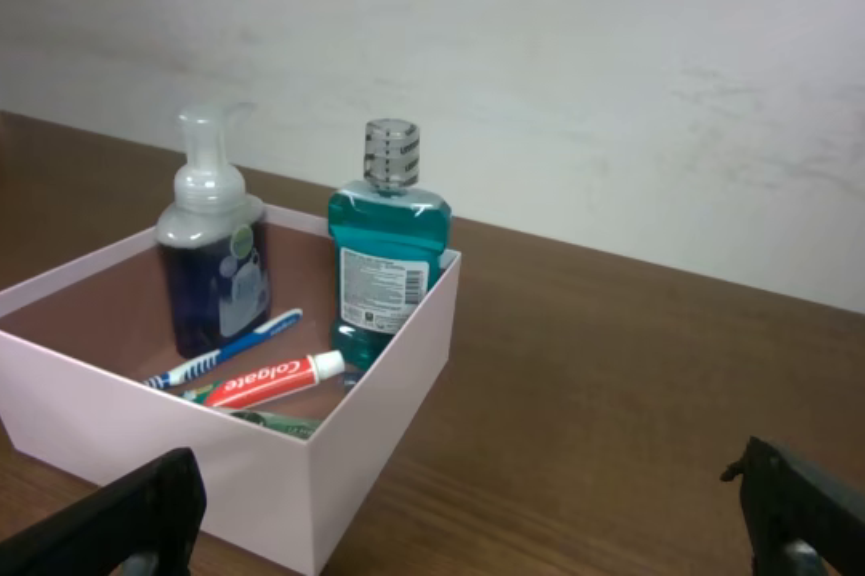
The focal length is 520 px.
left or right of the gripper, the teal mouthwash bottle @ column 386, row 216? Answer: Left.
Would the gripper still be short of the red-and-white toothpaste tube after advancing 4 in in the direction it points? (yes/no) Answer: Yes.
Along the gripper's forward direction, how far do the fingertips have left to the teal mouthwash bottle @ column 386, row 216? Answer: 9.1 in.
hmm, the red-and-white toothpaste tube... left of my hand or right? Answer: Left.
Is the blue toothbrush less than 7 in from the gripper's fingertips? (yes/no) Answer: No.
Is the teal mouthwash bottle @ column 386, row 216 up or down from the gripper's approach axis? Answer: Down.
